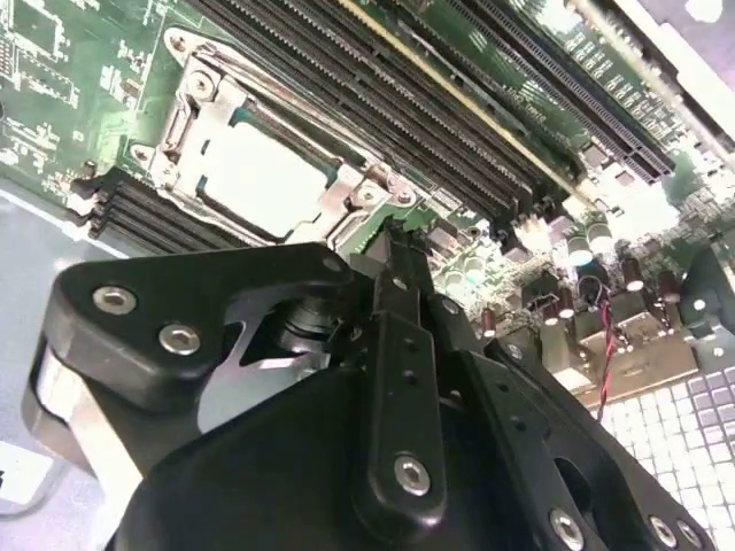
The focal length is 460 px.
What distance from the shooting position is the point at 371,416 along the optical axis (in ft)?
0.230

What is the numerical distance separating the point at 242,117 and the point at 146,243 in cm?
10.2

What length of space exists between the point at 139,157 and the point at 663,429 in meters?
0.230

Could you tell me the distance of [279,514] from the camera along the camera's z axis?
0.057 metres

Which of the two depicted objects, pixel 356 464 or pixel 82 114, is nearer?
pixel 356 464

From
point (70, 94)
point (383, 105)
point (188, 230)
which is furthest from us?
point (188, 230)

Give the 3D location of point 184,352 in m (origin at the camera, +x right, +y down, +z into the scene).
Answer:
(-0.027, 0.012, 0.069)

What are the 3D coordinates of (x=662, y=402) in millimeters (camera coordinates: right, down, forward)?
(112, 49, 171)

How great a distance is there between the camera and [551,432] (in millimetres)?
95

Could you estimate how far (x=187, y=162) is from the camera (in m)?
0.177

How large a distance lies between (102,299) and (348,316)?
57mm

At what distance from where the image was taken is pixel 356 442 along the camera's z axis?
0.226 ft

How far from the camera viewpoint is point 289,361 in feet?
0.350

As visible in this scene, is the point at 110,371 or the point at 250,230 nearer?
the point at 110,371

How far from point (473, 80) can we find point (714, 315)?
122 mm

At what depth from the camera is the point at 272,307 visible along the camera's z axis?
103mm

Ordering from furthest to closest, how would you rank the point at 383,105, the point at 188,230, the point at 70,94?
the point at 188,230 > the point at 70,94 > the point at 383,105

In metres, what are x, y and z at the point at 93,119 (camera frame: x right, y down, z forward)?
(-0.108, -0.061, 0.179)

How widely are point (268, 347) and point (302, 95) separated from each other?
0.300 ft

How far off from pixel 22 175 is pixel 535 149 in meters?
0.224

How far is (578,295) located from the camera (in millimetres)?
195

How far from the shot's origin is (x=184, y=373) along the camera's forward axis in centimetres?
6.6

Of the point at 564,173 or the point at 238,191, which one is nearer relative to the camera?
the point at 564,173
